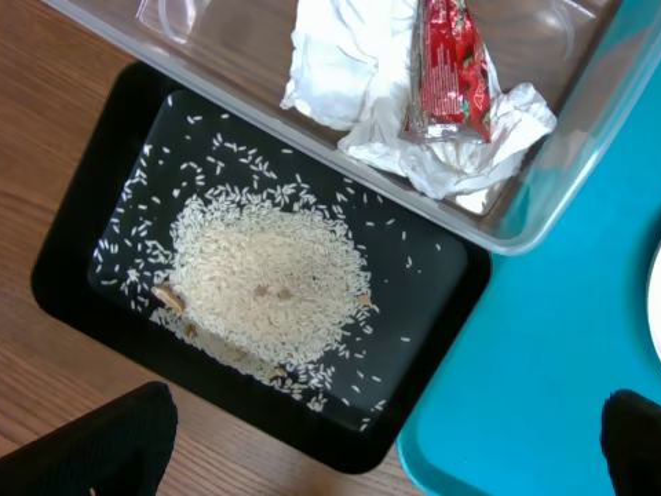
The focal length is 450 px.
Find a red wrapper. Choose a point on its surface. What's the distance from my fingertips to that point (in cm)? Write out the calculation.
Where the fingertips would meet: at (386, 407), depth ≈ 9.5 cm
Red wrapper: at (449, 112), depth ≈ 26.7 cm
Ahead = object depth - fingertip depth = 26.7 - 9.5 = 17.2 cm
Right of the fingertips ≈ 3.6 cm
Down from the fingertips ≈ -11.5 cm
Straight-line distance = sqrt(ahead^2 + right^2 + down^2) = sqrt(17.2^2 + 3.6^2 + (-11.5)^2) = 21.0 cm
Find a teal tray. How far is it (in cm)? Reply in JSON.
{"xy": [552, 346], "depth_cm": 32.7}
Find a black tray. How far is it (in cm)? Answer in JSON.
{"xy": [327, 436], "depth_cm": 33.1}
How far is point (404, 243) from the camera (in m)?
0.322
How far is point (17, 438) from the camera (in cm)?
35.6
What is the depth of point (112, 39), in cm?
23.6
